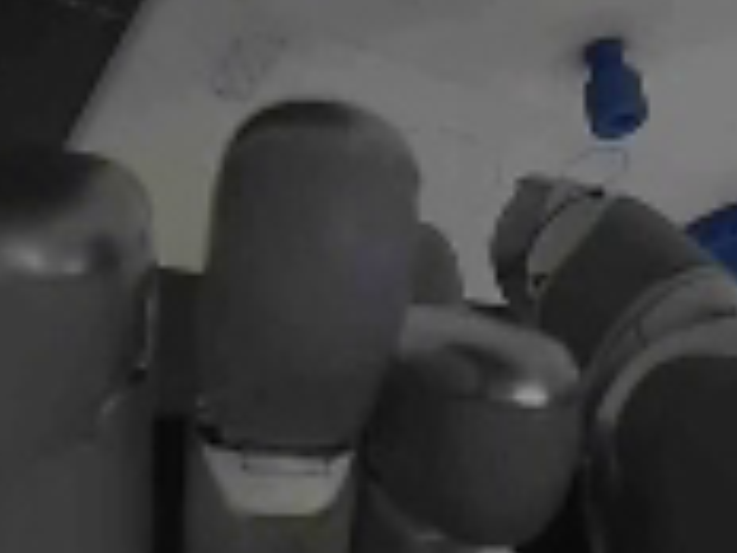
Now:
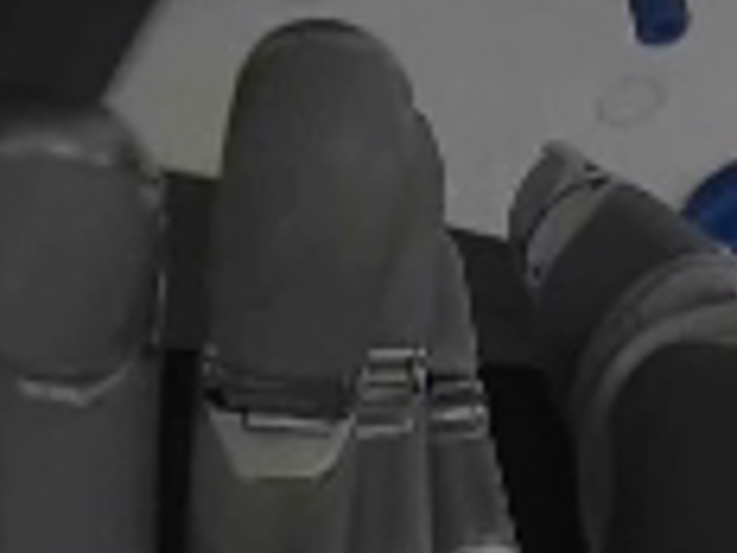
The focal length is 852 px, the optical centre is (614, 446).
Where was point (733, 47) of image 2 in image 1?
[697, 113]
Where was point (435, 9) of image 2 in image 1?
[379, 98]
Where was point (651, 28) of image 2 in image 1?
[606, 121]
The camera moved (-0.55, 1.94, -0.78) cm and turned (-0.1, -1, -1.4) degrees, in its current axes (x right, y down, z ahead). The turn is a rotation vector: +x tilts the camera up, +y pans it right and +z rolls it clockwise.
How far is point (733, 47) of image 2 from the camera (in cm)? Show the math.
Match in image 1: (697, 113)
Lens distortion: too large to triangulate
Estimated depth: about 22.8 cm
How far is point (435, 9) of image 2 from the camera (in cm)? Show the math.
Match in image 1: (379, 98)
Lens distortion: too large to triangulate
Estimated depth: about 19.3 cm
